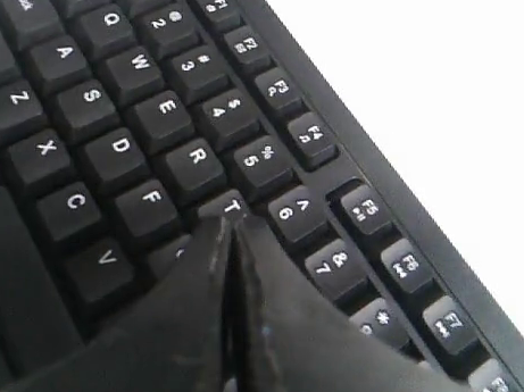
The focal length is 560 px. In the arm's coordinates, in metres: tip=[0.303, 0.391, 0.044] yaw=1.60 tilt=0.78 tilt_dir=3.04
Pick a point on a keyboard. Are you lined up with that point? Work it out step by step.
Keyboard: at (82, 96)
Spot straight below the gripper: (209, 306)
Gap right in the image ≈ -0.040 m
Gap up in the image ≈ 0.062 m
Image right, in the arm's axes = (cos(yaw), sin(yaw)) = (cos(1.60), sin(1.60)) = (-0.029, 1.000)
Image up, in the arm's axes = (-sin(yaw), cos(yaw)) = (-1.000, -0.029)
Move = gap right × image right + gap up × image up = -0.040 × (-0.029, 1.000) + 0.062 × (-1.000, -0.029) = (-0.061, -0.042) m
New position = tip + move = (0.303, 0.391) + (-0.061, -0.042) = (0.242, 0.349) m
Distance to move = √((-0.061)² + (-0.042)²) = 0.074 m
Lined up (within 0.02 m)? 0.074 ≥ 0.02, so no
